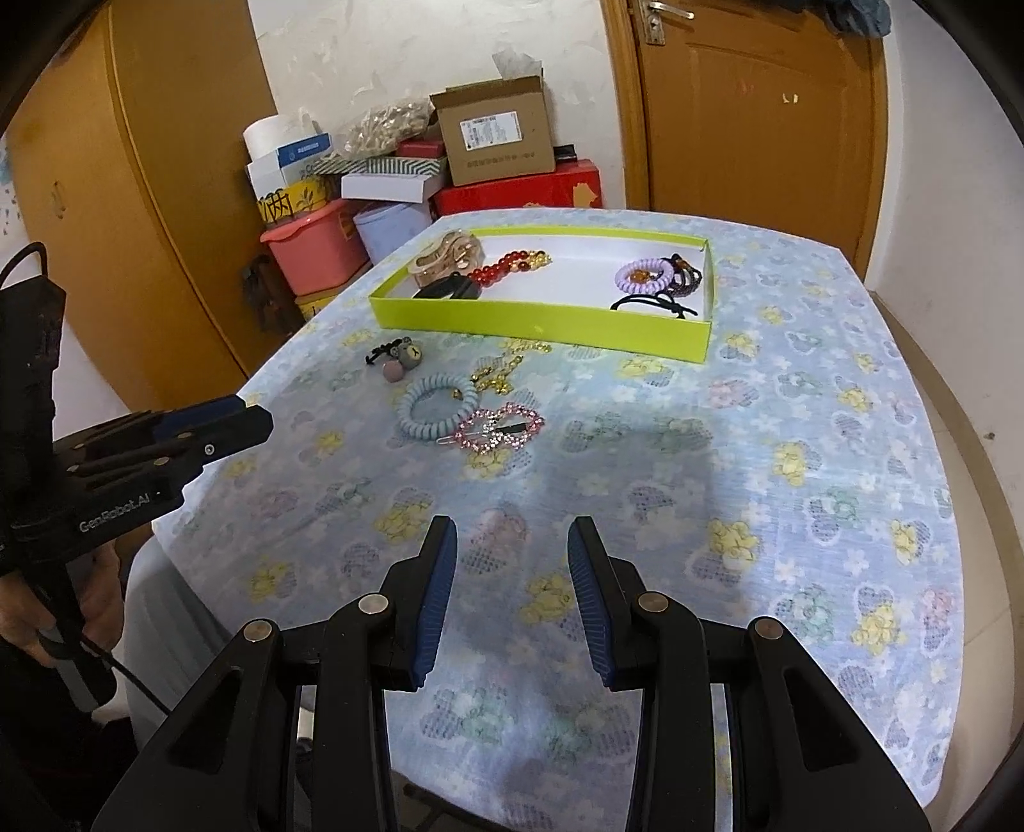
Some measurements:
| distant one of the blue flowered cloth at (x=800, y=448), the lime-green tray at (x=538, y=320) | The lime-green tray. |
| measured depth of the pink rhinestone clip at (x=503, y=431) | 22.9 centimeters. |
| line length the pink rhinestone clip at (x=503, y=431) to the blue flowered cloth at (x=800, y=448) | 17.7 centimeters. |
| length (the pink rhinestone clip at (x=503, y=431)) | 5.5 centimeters. |
